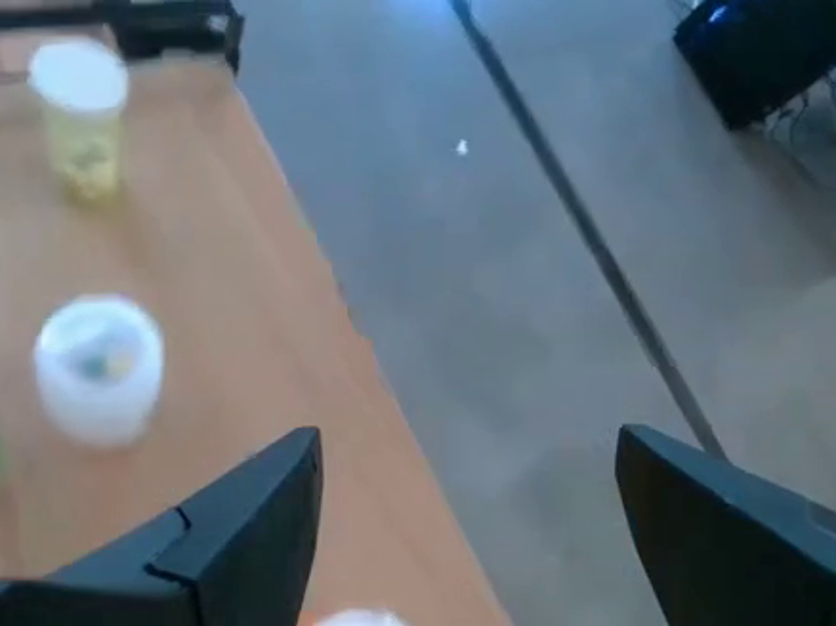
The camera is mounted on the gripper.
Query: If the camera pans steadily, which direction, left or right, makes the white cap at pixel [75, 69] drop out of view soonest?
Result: right
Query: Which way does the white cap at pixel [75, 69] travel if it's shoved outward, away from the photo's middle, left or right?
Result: left
